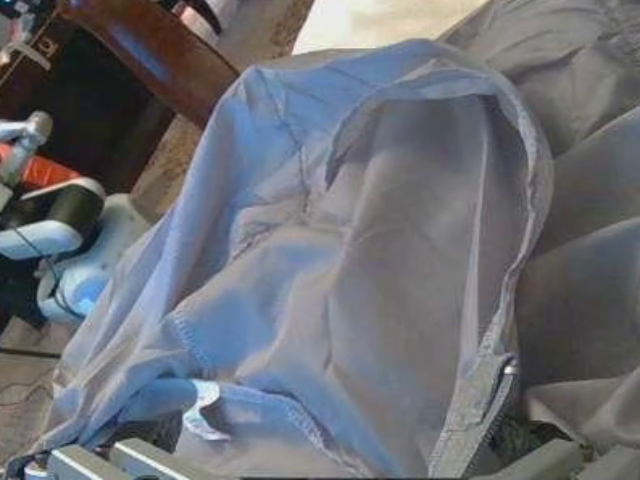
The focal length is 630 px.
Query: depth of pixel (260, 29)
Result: Maybe 335.3 cm.
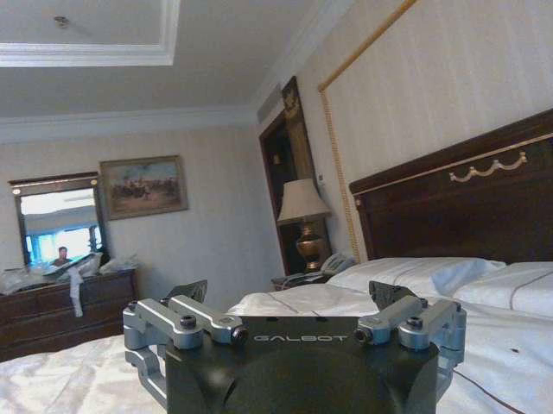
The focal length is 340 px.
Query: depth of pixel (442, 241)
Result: Maybe 168.1 cm.
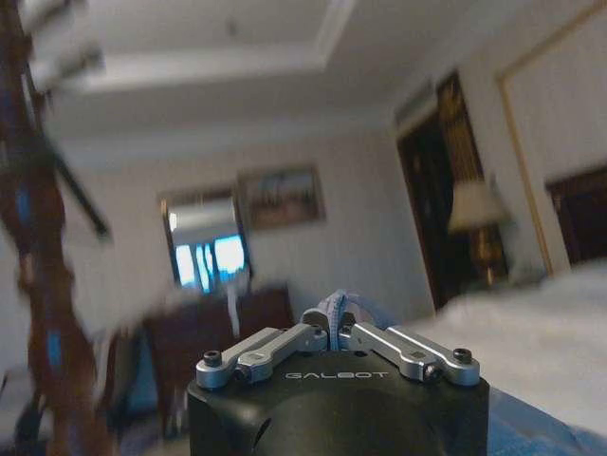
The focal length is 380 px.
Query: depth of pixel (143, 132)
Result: Maybe 346.5 cm.
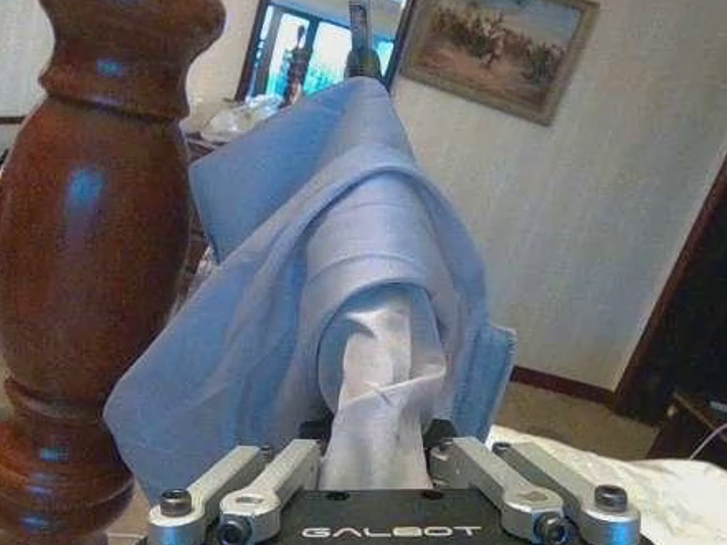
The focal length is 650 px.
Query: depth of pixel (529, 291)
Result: Maybe 364.4 cm.
